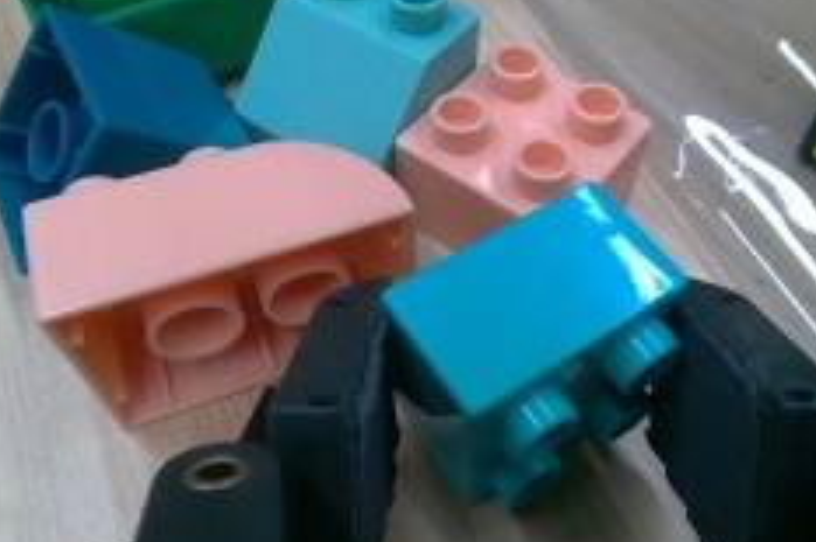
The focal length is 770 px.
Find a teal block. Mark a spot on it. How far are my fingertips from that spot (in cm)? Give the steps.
Where the fingertips would meet: pixel (521, 328), depth ≈ 11.2 cm
Teal block: pixel (365, 50), depth ≈ 12.4 cm
Ahead = object depth − fingertip depth = 12.4 − 11.2 = 1.2 cm
Right of the fingertips ≈ -2.4 cm
Down from the fingertips ≈ -4.5 cm
Straight-line distance = √(ahead² + right² + down²) = √(1.2² + (-2.4)² + (-4.5)²) = 5.2 cm
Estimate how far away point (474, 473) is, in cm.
8.4
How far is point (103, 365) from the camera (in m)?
0.089
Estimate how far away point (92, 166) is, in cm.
11.2
